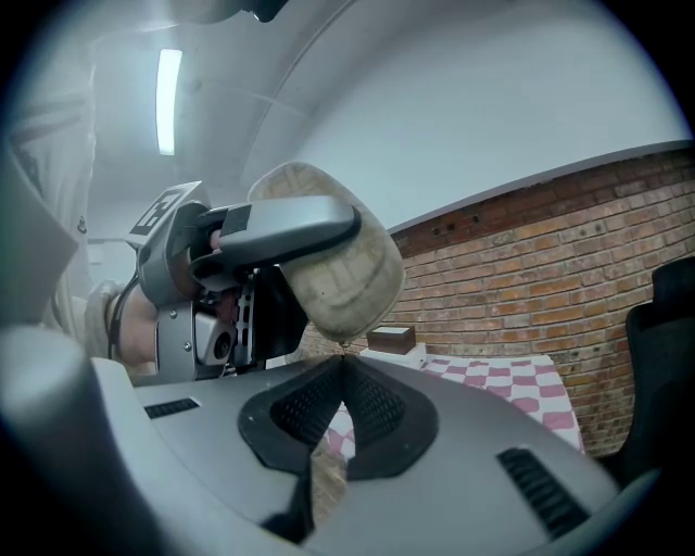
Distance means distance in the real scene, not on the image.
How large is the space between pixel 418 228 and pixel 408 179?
0.837 feet

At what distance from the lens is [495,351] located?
0.54m

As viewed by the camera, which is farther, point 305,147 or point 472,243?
point 305,147

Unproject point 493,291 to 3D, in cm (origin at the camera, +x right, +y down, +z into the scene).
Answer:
(61.4, 6.2, 56.4)

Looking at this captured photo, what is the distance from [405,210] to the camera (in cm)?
73.7

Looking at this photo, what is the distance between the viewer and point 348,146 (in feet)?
3.33

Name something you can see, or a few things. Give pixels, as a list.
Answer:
- case [338,277]

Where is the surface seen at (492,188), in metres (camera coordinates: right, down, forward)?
(0.540, -0.333, 0.455)

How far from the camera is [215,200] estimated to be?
84.26 inches

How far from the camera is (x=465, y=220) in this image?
0.64m

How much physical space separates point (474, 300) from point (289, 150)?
2537mm

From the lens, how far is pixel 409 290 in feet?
2.83

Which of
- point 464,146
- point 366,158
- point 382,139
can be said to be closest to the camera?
point 464,146

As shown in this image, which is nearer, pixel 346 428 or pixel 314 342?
pixel 346 428

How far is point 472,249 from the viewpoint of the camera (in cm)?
62.7

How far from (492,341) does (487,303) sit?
172mm

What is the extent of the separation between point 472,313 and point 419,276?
0.32m

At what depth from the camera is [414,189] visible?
69.6 cm
